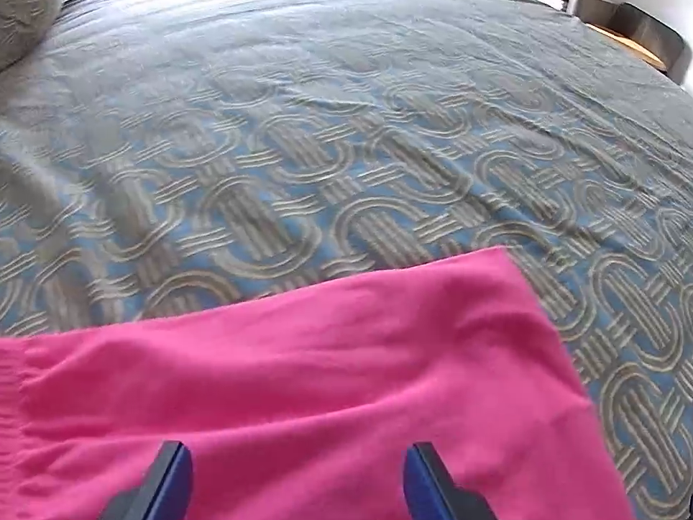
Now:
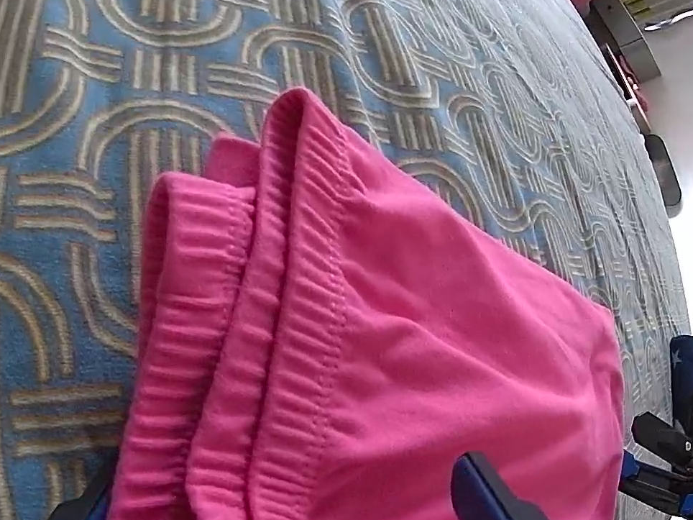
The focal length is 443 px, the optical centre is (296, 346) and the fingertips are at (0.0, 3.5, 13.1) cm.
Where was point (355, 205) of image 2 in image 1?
[26, 389]
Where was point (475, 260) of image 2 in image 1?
[151, 358]
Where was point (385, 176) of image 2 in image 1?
[65, 349]
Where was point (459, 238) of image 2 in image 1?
[130, 351]
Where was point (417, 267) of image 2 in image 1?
[93, 397]
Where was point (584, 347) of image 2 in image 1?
[397, 331]
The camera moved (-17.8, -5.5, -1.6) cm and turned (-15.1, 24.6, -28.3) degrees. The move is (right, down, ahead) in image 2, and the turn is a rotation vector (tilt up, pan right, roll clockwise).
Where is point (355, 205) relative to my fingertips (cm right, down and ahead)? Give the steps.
In image 1: (26, 389)
Lens distortion: too large to triangulate
Depth: about 11.8 cm
Right of the camera = (x - centre x) * depth / focal length = (355 - 296) * 11.8 / 443 = 1.6 cm
Down from the camera = (y - centre y) * depth / focal length = (205 - 346) * 11.8 / 443 = -3.8 cm
Offset = (right, down, depth) - fingertips = (1.6, -3.8, 11.8) - (0.0, 3.5, 13.1) = (1.6, -7.3, -1.3) cm
If I closed now, would that point be between the fingertips? no
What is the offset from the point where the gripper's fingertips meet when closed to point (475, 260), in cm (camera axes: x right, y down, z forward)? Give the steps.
In image 1: (151, 358)
Lens distortion: significant, but it mostly cancels in the depth
With the camera's turn undone = (151, 358) rotated by (15.1, -24.6, 28.3) degrees = (-71, 73)
Shift in x = -71 - 475 = -546 px
Pixels from centre = -71 - 296 = -367 px
Depth = (focal length * move right - pixels from centre * move ahead) / shift = (443 * (-17.8) - (-367) * (-1.6)) / (-546) = (-7885.4 - 587.2) / (-546) = -8472.6 / (-546) = 15.5 cm
Right of the camera: about 6.8 cm
Down from the camera: about -3.2 cm
Offset = (right, down, depth) - fingertips = (6.8, -3.2, 15.5) - (0.0, 3.5, 13.1) = (6.8, -6.7, 2.4) cm
If I closed now, would that point be between the fingertips? no
